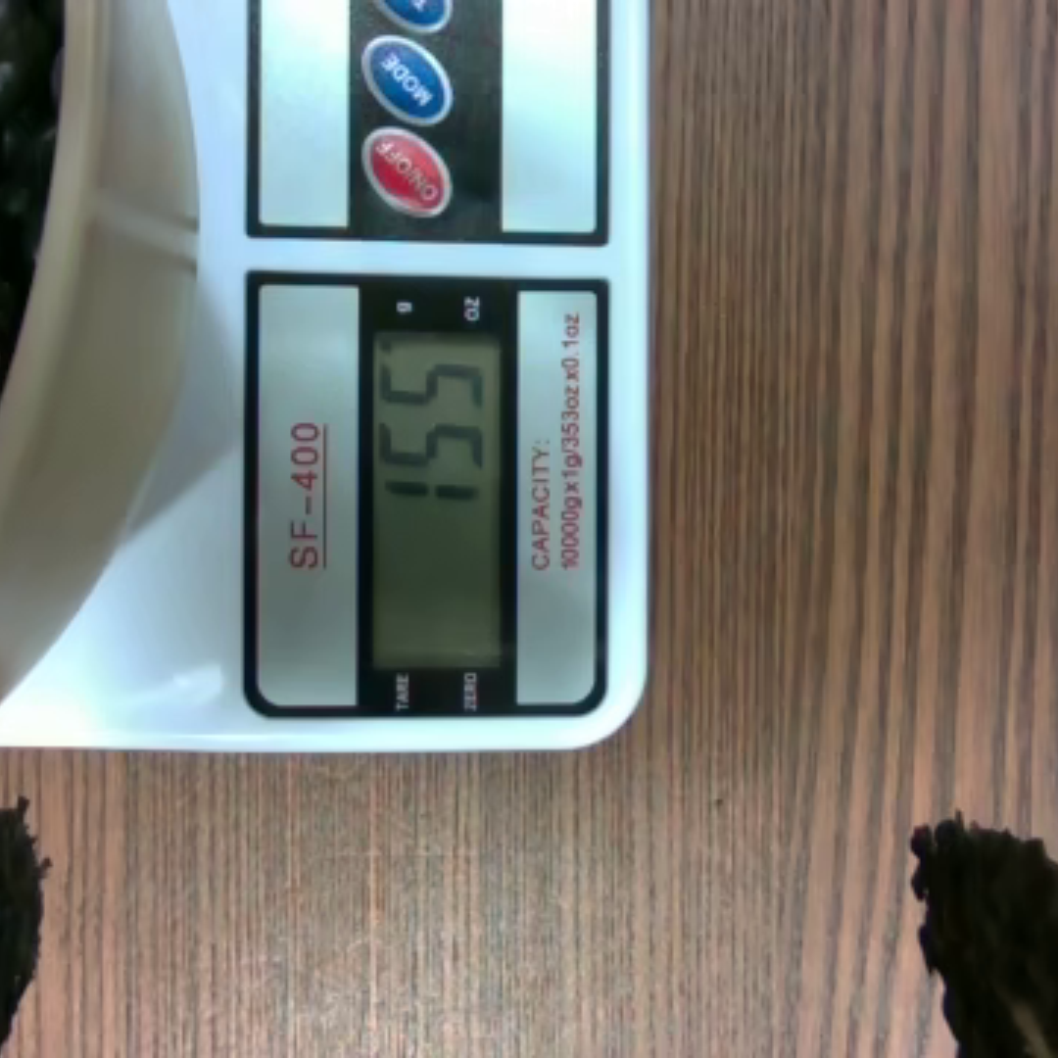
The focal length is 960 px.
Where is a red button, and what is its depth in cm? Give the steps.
Position in the image: (404, 171)
Endpoints: (370, 135), (443, 207)
Size in pixels = √((443 − 370)² + (207 − 135)²) = 103 px
Real size ≈ 1.6 cm
Depth = focal length × real size / size in pixels = 960 × 1.6 / 103 = 14.9 cm
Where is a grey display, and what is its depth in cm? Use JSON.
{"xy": [439, 483], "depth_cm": 14.8}
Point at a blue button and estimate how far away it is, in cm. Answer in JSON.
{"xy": [409, 69], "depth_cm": 14.8}
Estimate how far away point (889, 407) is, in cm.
16.4
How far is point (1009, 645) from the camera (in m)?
0.164
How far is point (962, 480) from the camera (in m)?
0.164
